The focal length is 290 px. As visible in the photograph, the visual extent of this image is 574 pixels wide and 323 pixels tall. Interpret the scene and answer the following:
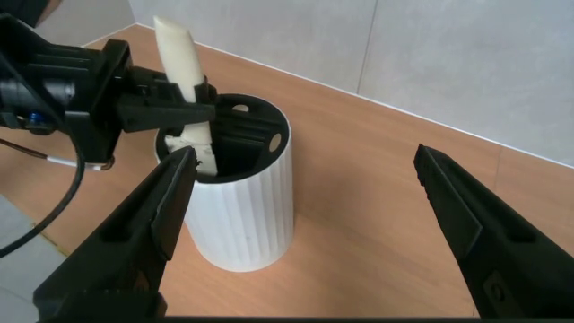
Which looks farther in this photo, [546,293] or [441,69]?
[441,69]

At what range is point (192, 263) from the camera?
41.9 centimetres

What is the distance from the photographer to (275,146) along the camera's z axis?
302mm

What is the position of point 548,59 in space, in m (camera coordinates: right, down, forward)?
(0.419, -0.158, 0.467)

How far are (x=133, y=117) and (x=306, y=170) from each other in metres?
0.350

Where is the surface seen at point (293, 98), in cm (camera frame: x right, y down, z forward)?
(2.0, -14.3, 69.2)

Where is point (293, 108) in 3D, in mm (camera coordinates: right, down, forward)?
(20, -115, 667)

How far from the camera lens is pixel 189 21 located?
842 mm

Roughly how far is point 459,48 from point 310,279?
46.5 cm

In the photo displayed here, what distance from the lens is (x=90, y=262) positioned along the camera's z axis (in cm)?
6.8

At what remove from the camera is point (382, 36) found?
57.3 cm

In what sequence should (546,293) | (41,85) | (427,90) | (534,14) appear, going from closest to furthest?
1. (546,293)
2. (41,85)
3. (534,14)
4. (427,90)

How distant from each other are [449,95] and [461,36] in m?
0.114

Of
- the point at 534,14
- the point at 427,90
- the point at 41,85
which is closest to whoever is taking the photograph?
the point at 41,85

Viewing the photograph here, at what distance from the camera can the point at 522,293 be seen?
67mm

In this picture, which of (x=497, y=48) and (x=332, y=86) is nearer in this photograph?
(x=497, y=48)

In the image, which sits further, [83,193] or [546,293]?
[83,193]

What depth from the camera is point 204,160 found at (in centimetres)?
28.5

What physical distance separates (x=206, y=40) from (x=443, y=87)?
64.3cm

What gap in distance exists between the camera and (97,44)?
87.3 cm

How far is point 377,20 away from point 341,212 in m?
0.369

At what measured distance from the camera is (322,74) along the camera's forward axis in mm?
714

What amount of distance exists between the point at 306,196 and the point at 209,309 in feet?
0.728
